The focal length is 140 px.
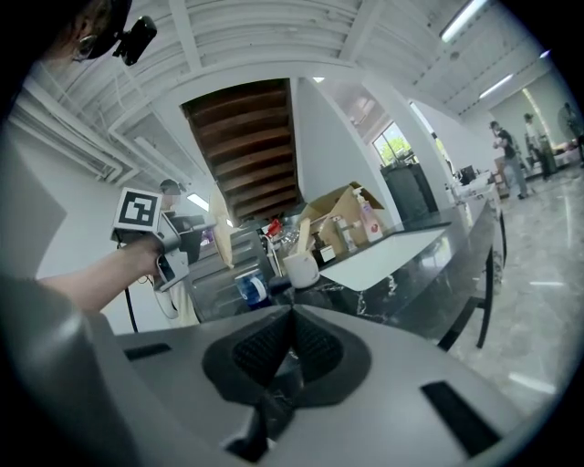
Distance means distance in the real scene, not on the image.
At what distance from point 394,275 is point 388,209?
38.22 inches

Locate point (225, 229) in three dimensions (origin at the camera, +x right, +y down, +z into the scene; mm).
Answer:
(-156, -12, 296)

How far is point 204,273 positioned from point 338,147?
1.519m

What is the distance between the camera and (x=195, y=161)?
1.660 metres

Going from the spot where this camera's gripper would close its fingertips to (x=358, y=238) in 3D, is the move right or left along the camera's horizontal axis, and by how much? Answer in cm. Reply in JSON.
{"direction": "right", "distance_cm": 31.1}

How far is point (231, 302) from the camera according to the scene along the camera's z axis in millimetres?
667

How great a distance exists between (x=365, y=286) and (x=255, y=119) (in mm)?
1982

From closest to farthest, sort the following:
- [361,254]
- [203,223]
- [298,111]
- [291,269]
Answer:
[203,223], [291,269], [361,254], [298,111]

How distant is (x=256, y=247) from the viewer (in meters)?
0.714

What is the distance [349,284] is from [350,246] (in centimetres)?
35.4

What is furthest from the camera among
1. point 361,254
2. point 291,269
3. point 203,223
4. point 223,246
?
point 361,254

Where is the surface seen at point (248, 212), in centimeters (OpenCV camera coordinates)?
(-80.4, -40.1, 234.0)

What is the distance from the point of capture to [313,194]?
211.2cm

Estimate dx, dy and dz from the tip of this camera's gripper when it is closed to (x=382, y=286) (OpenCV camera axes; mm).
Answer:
(158, 36, 98)

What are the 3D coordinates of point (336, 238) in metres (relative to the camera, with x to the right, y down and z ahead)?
(0.202, 0.018, 0.648)

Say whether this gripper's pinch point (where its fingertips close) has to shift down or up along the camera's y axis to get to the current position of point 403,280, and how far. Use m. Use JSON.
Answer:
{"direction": "down", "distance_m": 0.023}

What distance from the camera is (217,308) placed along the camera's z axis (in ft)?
2.136

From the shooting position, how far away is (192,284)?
0.638m

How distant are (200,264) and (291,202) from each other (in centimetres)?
215.8

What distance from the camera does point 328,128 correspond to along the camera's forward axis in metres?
1.193

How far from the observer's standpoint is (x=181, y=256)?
18.9 cm

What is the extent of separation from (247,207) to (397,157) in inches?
194.43

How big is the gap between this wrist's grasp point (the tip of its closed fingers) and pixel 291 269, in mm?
265

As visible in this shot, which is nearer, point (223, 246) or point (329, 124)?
point (223, 246)

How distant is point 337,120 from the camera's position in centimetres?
104.8

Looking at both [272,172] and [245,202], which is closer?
[272,172]
